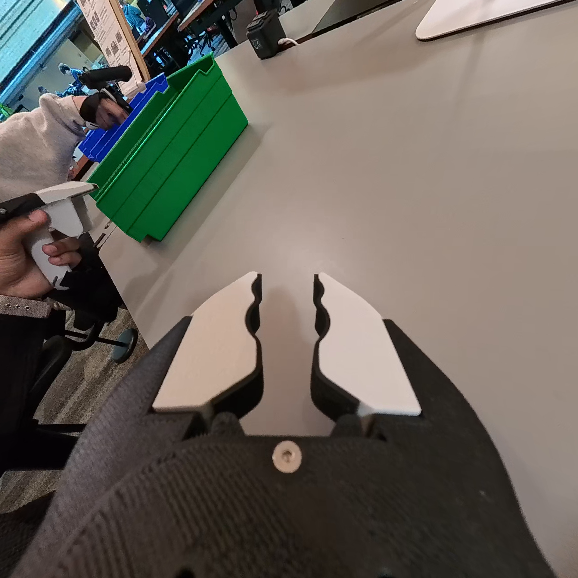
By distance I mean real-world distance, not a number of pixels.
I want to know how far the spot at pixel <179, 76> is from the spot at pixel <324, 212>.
17.8 in.
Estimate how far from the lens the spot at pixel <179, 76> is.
17.8 in.
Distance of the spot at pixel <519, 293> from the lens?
5.3 in.
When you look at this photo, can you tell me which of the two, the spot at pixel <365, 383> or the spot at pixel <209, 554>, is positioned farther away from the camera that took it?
The spot at pixel <365, 383>.
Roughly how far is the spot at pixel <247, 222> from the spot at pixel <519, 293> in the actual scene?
10.4 in.
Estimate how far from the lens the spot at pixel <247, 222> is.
12.0 in.
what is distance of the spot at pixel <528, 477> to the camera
4.2 in.
